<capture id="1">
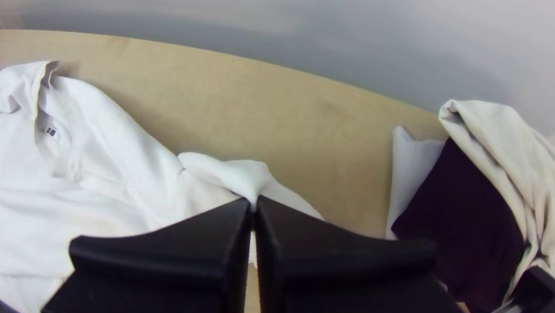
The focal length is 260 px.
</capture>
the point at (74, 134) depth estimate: 8.9 inches
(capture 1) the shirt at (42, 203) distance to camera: 7.9 inches
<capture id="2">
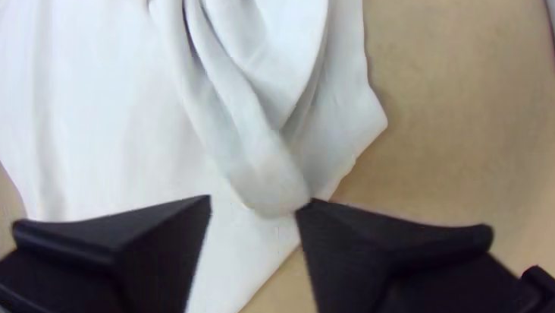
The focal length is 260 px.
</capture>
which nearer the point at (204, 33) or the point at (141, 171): the point at (204, 33)
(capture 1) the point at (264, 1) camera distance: 13.6 inches
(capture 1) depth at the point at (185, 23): 16.4 inches
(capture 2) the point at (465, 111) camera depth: 4.8 inches
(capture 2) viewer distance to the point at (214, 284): 6.5 inches
